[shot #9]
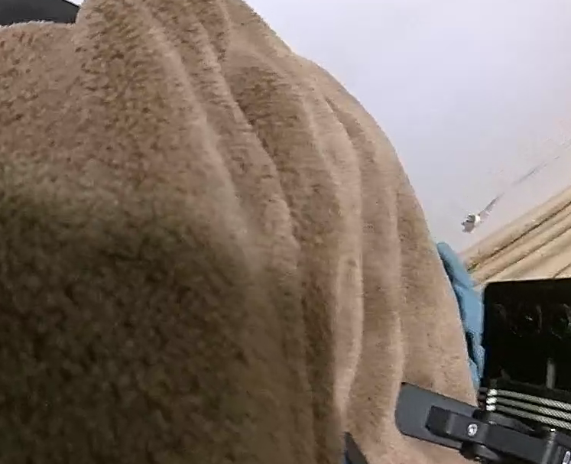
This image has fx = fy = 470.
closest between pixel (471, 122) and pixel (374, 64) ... Pixel (374, 64).
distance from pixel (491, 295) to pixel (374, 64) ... 3.2 feet.
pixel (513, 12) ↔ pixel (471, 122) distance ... 1.2 feet.
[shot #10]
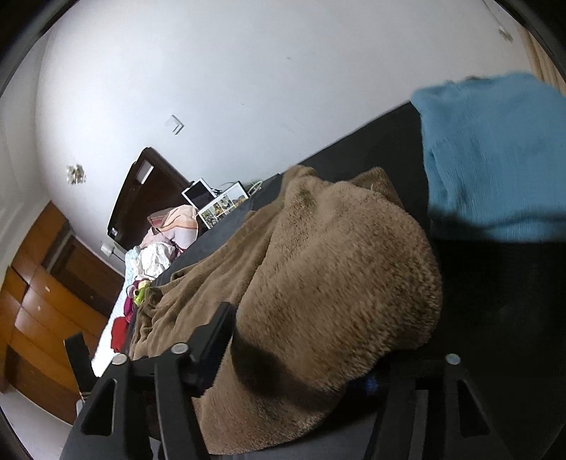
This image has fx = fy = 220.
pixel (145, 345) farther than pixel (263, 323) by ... 0.6 feet.
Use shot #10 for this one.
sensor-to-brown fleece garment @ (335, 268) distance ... 0.3 feet.
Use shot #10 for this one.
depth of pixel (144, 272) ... 4.4 feet.
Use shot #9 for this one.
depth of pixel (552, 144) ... 4.6 feet.
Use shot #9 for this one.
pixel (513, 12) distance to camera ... 3.5 feet.
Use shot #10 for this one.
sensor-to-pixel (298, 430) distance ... 0.3 feet.
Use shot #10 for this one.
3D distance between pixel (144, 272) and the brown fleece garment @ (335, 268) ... 5.4 feet.
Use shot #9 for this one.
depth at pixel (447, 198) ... 4.9 feet.
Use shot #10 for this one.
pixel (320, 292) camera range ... 0.3 feet.
